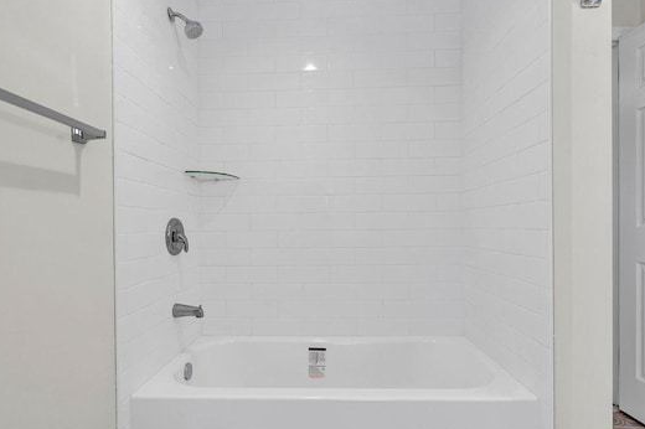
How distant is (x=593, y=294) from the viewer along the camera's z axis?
134 centimetres

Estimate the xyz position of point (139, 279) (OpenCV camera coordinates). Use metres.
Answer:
(-0.67, 0.24, 1.56)

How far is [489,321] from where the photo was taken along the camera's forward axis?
192 cm

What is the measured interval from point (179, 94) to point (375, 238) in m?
1.22

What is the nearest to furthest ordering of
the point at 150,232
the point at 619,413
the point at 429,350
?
the point at 150,232, the point at 429,350, the point at 619,413

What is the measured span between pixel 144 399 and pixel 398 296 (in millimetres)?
1351

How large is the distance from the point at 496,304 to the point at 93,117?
1.67 metres

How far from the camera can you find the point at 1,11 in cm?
93

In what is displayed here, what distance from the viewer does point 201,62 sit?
2368mm

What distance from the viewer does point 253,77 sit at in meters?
2.35

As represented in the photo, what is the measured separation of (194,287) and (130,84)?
1.07 meters

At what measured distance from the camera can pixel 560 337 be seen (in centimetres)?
138

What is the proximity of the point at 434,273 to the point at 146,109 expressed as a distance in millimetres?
1600

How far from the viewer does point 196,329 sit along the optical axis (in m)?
2.24

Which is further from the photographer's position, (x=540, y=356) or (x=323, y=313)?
(x=323, y=313)

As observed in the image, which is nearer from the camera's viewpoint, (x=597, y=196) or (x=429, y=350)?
(x=597, y=196)

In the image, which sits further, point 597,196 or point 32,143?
point 597,196

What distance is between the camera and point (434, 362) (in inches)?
85.6

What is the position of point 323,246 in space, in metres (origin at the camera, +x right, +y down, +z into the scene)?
(0.00, 0.17, 2.33)

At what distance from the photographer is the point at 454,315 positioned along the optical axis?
90.8 inches

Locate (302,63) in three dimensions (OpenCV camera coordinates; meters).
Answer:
(-0.11, -0.80, 2.35)

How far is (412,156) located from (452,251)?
54cm

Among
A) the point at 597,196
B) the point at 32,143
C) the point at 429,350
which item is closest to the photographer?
the point at 32,143
